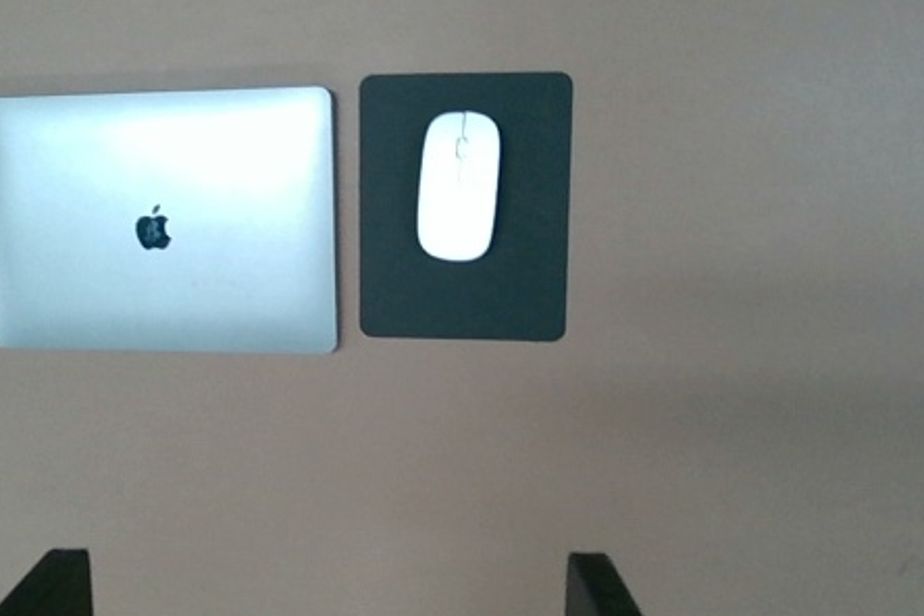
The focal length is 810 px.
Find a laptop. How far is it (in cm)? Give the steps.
Pixel: (152, 219)
Edges: (152, 92), (162, 350)
Apparent span = sqrt((162 - 152)^2 + (350 - 92)^2) = 258 px
Actual span ≈ 21.1 cm
Distance from the camera = focal length * actual span / apparent span = 810 * 21.1 / 258 = 66.2 cm
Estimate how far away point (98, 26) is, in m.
0.647
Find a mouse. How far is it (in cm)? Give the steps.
Pixel: (463, 140)
Edges: (452, 261), (465, 110)
Apparent span = sqrt((465 - 452)^2 + (261 - 110)^2) = 152 px
Actual span ≈ 11.6 cm
Distance from the camera = focal length * actual span / apparent span = 810 * 11.6 / 152 = 61.8 cm
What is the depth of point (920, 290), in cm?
59.9
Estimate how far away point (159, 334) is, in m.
0.674
